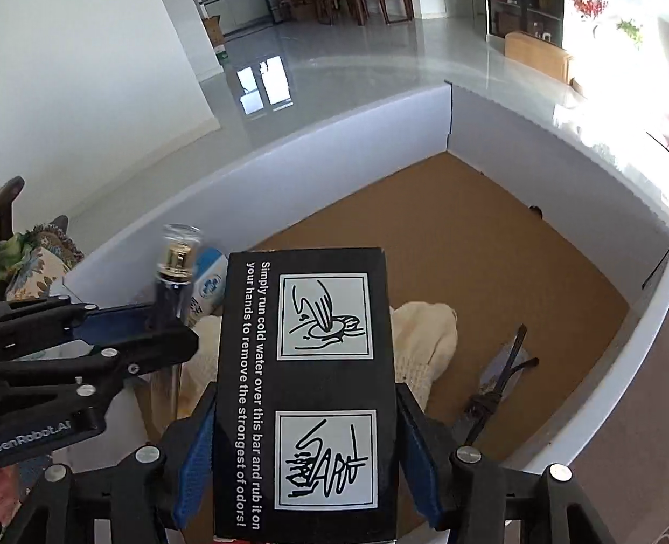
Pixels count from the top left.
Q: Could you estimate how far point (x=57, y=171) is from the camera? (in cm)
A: About 136.2 centimetres from the camera.
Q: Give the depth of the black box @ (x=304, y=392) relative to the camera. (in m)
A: The depth is 0.104 metres.
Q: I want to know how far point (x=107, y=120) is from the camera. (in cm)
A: That's 139.4 centimetres.
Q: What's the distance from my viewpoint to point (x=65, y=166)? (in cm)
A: It's roughly 138.0 centimetres from the lens.
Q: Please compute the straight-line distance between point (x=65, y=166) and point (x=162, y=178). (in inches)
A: Just about 25.2 inches.
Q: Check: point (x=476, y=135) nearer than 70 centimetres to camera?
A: yes
